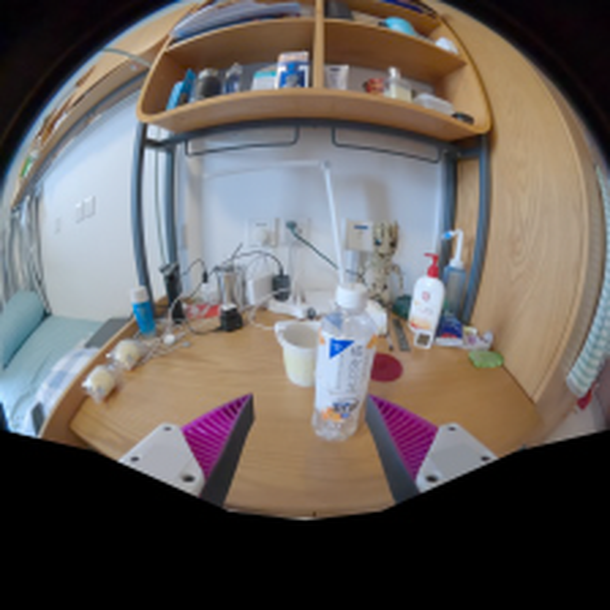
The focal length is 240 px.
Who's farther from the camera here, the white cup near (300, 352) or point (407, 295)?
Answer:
point (407, 295)
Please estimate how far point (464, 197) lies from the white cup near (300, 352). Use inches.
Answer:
24.9 in
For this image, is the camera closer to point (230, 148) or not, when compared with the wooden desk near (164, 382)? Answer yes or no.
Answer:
no
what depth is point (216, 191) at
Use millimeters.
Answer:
609 mm
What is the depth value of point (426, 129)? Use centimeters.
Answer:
39.5 cm
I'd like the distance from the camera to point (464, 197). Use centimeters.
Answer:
52.7 cm
